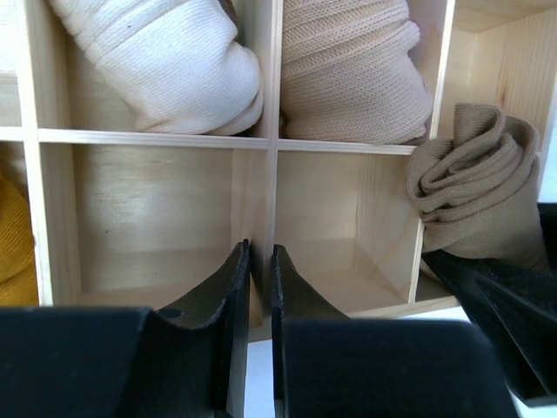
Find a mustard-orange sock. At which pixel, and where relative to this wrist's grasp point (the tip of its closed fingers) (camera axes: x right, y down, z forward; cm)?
[14,239], offset (-9.2, -0.7, -2.4)

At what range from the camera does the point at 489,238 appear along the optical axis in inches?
5.75

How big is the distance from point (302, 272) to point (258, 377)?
6.8cm

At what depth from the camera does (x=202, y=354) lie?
2.16 inches

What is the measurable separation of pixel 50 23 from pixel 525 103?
22.4 centimetres

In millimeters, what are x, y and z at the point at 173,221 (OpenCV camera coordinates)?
(-50, 5, 163)

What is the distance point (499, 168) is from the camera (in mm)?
137

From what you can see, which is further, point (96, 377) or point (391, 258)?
point (391, 258)

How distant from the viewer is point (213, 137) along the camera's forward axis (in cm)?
11.7

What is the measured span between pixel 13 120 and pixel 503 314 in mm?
208

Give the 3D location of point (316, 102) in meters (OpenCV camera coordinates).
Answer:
(0.015, -0.043, 0.133)

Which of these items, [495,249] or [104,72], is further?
[495,249]

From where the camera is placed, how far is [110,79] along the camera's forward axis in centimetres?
11.1

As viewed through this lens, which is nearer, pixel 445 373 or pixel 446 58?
pixel 445 373

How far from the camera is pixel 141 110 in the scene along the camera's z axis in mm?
115

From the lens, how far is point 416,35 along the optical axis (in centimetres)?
13.1

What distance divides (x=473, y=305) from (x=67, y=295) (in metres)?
0.173

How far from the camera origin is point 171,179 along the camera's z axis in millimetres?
159
